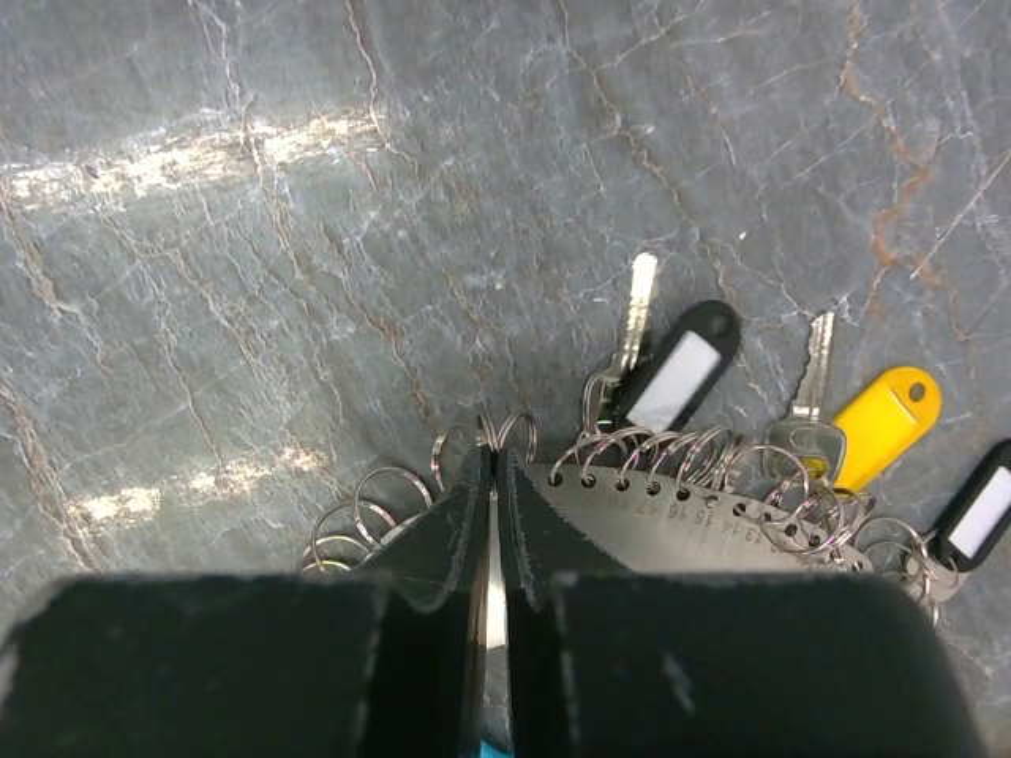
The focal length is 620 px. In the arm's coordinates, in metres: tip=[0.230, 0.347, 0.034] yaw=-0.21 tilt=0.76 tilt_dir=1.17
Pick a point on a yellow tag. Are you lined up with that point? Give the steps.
Yellow tag: pixel (896, 409)
Where the gripper would land if it went straight down: (494, 466)
Error right in the picture ≈ 0.125 m
Error up in the picture ≈ 0.007 m
Picture right, in the arm's axes = (cos(yaw), sin(yaw)) = (cos(-0.21), sin(-0.21)) = (0.978, -0.208)
Picture up, in the arm's axes = (-sin(yaw), cos(yaw)) = (0.208, 0.978)
Move = error right · picture right + error up · picture up = 0.125 · (0.978, -0.208) + 0.007 · (0.208, 0.978) = (0.124, -0.019) m
Goal = tip + move = (0.230, 0.347) + (0.124, -0.019) = (0.354, 0.328) m
Distance to move = √(0.124² + (-0.019)²) = 0.125 m
Lined up (within 0.02 m)? 0.125 ≥ 0.02, so no
